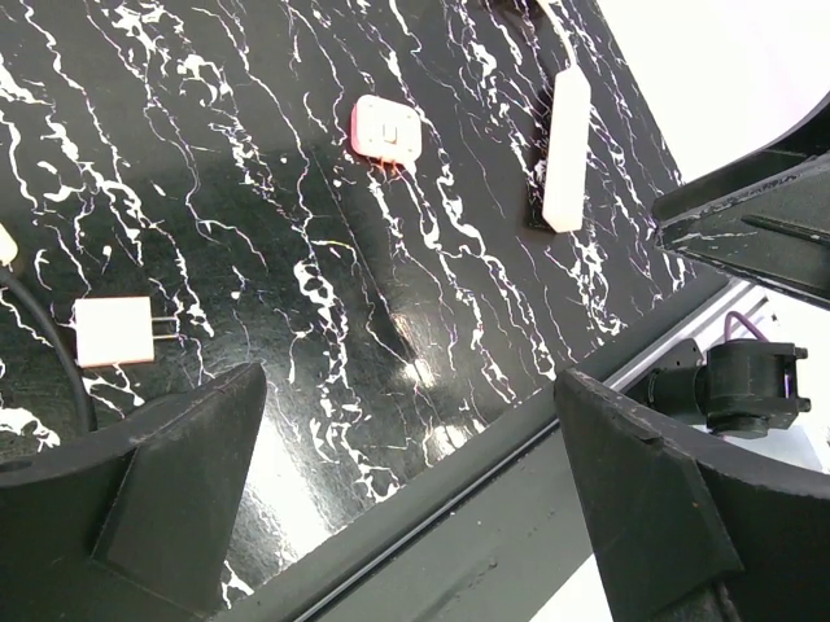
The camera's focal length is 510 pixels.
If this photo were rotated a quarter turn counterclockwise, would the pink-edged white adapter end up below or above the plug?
above
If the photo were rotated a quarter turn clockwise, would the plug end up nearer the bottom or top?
top
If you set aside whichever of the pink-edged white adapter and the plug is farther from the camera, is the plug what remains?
yes
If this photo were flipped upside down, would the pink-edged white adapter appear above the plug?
no
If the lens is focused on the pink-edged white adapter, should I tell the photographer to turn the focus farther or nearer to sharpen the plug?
nearer
